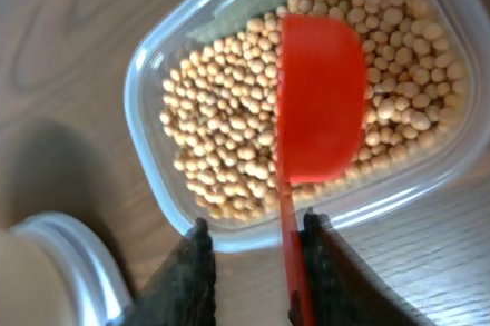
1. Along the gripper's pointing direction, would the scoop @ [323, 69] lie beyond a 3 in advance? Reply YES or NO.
NO
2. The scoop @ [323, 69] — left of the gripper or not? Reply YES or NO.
NO
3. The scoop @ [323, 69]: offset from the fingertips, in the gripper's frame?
right: 1.0 in / up: 1.5 in / forward: 1.8 in
